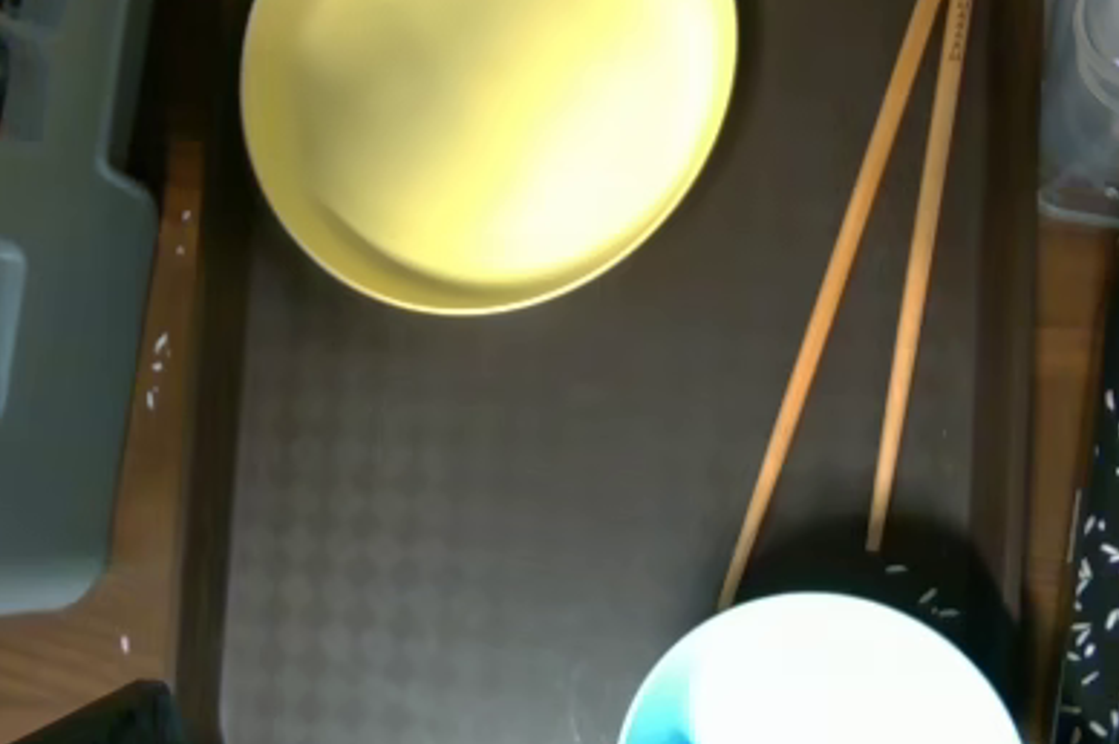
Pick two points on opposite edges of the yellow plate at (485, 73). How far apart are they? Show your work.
Real span ≈ 17.9 cm
Opposite edges: (243, 112), (722, 112)
Span in pixels = 722 - 243 = 479 px
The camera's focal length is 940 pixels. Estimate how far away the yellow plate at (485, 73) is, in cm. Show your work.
Depth = focal length × real span / span in pixels = 940 × 17.9 / 479 = 35.1 cm
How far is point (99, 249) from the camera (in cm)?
35.1
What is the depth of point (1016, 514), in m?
0.307
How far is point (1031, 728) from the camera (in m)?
0.306
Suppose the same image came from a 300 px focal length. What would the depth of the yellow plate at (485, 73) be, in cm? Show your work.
Depth = focal length × real span / span in pixels = 300 × 17.9 / 479 = 11.2 cm
